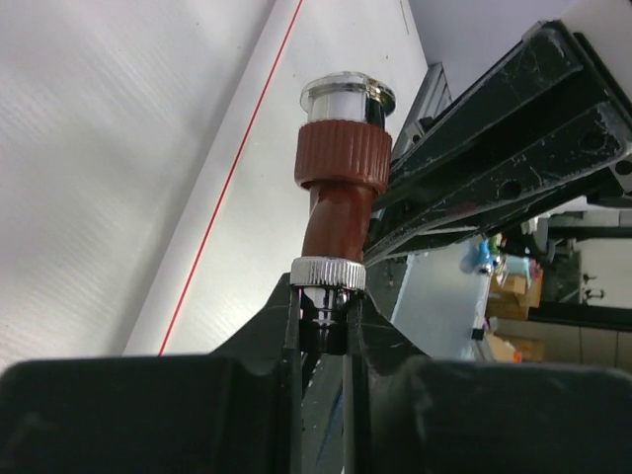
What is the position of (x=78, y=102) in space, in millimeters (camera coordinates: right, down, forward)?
(-138, -77, 216)

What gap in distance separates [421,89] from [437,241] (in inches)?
21.12

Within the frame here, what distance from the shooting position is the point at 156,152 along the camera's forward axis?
256mm

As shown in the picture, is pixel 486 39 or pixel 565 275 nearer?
pixel 486 39

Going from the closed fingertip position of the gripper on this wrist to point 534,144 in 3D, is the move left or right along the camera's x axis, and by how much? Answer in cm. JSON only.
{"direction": "right", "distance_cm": 8.3}

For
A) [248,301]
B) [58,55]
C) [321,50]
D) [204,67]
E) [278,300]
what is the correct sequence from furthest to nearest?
[321,50]
[248,301]
[204,67]
[58,55]
[278,300]

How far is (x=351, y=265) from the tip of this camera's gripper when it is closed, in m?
0.034

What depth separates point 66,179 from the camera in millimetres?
212

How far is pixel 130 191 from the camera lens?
241mm

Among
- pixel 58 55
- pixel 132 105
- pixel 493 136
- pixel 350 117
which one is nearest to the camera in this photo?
pixel 350 117

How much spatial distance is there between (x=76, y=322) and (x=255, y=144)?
0.627 ft

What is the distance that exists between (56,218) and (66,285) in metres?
0.037

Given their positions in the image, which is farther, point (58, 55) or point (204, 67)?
point (204, 67)

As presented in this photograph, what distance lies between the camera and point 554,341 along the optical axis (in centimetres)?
330.2

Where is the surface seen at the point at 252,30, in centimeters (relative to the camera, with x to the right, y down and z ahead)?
(-5.9, -17.7, 32.7)

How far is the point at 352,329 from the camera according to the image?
0.094m

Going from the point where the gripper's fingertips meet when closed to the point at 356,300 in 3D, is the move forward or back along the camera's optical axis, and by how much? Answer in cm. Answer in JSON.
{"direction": "back", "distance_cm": 3.4}

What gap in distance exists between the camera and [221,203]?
11.87 inches

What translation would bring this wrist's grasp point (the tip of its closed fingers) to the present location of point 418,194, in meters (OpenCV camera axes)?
(0.043, -0.039, 0.024)

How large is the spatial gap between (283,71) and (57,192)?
22.9 cm

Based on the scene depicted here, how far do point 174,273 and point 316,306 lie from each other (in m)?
0.166

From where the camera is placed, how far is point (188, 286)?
27.0 cm

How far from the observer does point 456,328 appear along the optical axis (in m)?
0.814

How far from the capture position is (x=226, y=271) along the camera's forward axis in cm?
30.6

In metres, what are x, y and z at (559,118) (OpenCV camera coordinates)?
(0.094, -0.047, 0.150)

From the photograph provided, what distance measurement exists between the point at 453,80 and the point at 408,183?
2.187 ft

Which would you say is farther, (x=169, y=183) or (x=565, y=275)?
(x=565, y=275)
